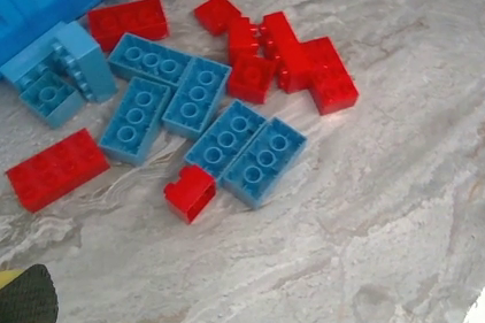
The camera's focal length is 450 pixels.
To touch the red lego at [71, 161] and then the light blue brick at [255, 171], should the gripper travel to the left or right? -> right
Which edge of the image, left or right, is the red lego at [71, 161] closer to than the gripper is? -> left
